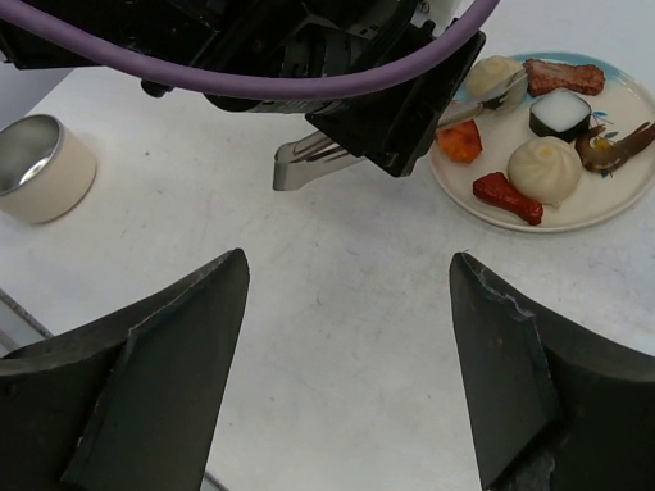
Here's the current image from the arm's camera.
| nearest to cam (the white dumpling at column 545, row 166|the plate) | the white dumpling |
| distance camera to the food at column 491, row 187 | 0.42 m |
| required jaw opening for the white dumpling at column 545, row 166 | 0.06 m |
